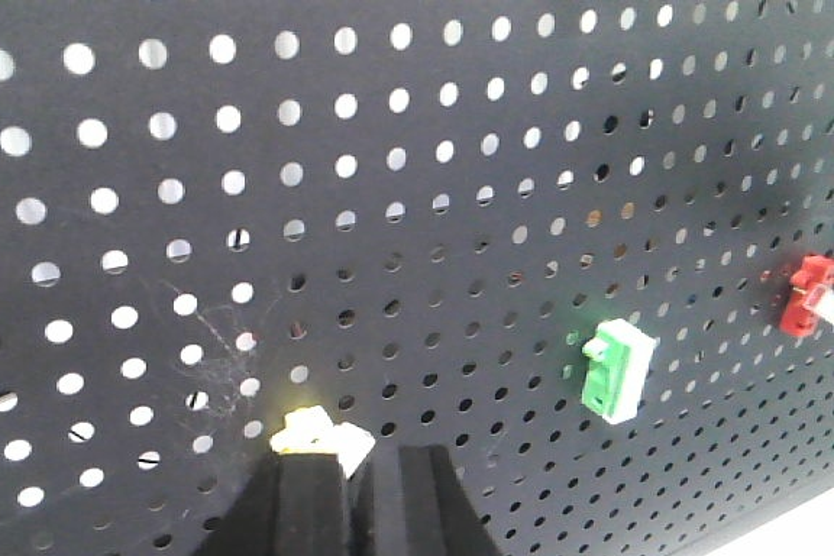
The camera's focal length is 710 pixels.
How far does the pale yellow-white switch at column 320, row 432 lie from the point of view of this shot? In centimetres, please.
~21.8 centimetres
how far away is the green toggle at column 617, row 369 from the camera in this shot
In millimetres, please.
~257 millimetres
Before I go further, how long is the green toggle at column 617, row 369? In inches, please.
~1.5 inches
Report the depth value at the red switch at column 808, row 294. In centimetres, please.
~30.8 centimetres
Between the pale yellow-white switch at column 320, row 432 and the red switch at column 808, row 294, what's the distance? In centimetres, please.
~23.0 centimetres
